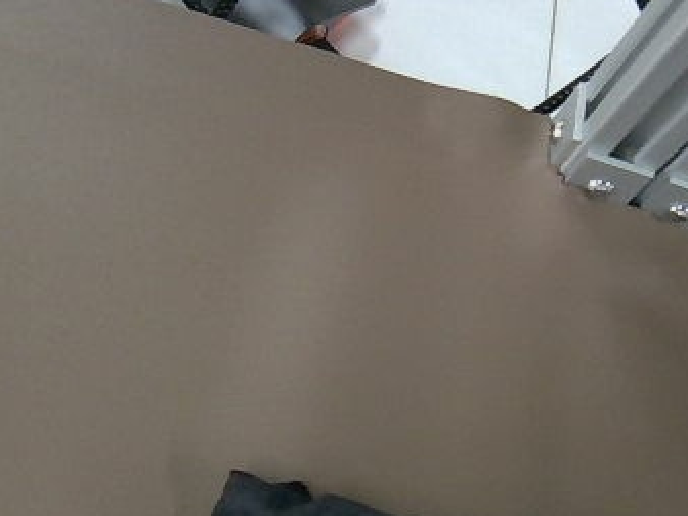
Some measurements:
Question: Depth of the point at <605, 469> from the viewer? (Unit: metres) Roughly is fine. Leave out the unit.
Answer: 0.30

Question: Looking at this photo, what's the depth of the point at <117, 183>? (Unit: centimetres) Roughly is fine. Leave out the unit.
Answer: 30

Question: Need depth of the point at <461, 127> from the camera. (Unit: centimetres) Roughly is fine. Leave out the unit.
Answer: 34

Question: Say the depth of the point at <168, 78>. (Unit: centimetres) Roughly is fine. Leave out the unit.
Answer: 32

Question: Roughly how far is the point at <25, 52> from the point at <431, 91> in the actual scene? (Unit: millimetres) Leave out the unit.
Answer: 135

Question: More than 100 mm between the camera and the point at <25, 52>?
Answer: Yes

